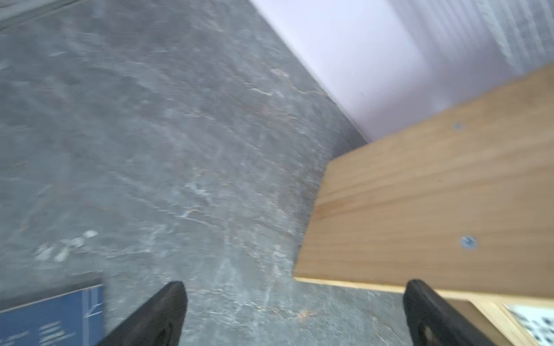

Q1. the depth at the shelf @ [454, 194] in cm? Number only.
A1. 20.1

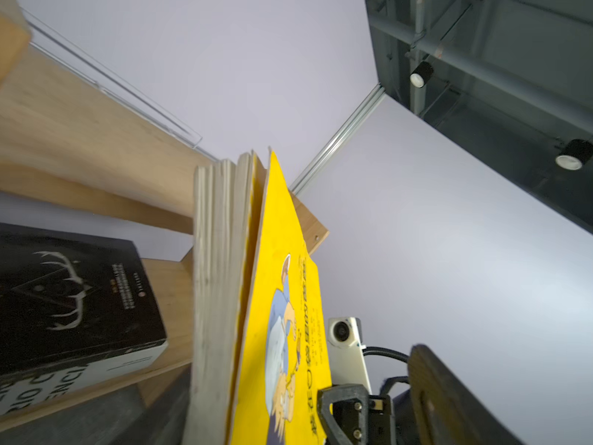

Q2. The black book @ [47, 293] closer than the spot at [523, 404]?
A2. yes

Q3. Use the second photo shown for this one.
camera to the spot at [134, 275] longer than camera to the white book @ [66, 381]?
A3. yes

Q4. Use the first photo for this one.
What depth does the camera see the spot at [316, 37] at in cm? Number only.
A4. 43.5

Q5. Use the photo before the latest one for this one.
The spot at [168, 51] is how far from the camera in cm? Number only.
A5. 29.6

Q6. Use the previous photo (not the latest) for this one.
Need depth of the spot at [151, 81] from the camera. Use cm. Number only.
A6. 27.4

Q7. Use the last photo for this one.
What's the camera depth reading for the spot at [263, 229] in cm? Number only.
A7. 9.4

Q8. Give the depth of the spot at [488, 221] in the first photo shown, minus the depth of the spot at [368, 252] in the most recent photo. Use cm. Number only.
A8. -65.3

